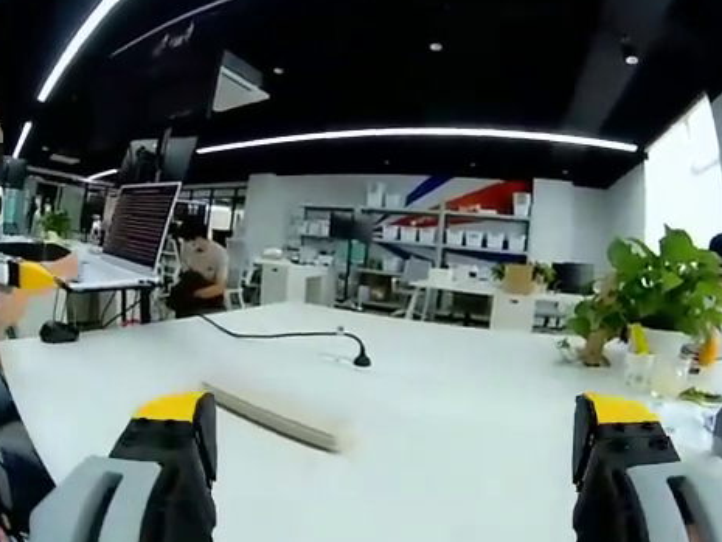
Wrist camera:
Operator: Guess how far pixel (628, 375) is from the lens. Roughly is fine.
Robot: About 48 cm.
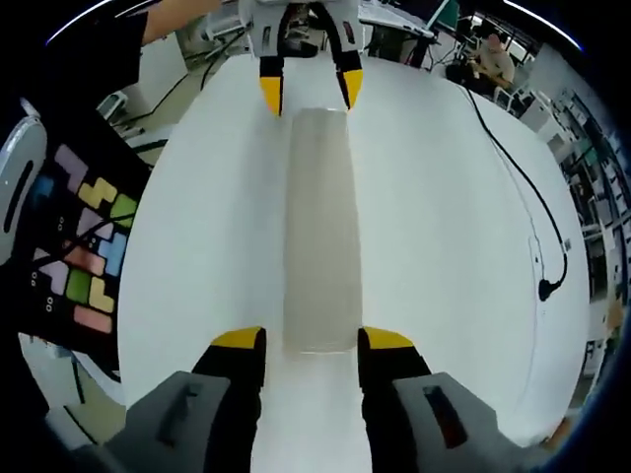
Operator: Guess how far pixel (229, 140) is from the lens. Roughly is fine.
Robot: About 23 cm.
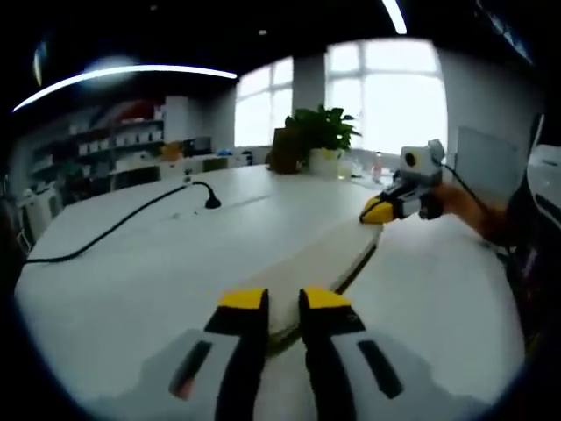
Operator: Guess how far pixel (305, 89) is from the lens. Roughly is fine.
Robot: About 256 cm.
